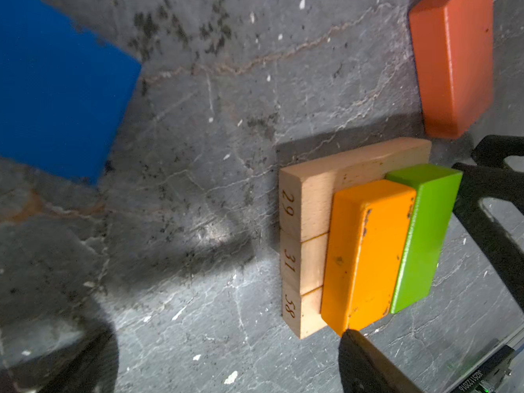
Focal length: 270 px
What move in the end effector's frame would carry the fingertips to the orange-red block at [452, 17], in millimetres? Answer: You'd move 87 millimetres to the right, 100 millimetres up and 57 millimetres forward.
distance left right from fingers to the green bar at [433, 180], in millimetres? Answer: 80 millimetres to the right.
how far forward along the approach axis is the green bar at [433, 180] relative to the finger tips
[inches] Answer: 1.3 inches along the approach axis.
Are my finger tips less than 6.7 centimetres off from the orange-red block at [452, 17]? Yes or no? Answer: No
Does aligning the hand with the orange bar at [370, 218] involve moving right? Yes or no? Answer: Yes
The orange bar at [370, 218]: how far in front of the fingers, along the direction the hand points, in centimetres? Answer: Roughly 1.9 centimetres ahead of the tips.
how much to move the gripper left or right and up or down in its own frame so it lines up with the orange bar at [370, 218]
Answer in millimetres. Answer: The alignment correction needed for the orange bar at [370, 218] in the gripper's own frame is 51 millimetres to the right and 40 millimetres up.
